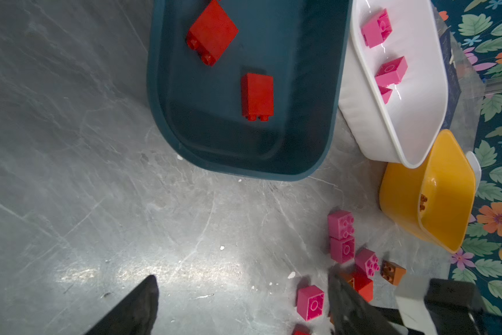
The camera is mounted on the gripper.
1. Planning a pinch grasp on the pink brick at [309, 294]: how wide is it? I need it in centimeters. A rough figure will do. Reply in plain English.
Edge to edge, the pink brick at [309, 294] spans 4 cm.
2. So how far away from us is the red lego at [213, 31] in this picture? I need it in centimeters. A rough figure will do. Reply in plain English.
Measured from the camera, the red lego at [213, 31] is 18 cm away.
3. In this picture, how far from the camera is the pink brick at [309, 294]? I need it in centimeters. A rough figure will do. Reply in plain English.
Relative to the camera, the pink brick at [309, 294] sits at a depth of 26 cm.
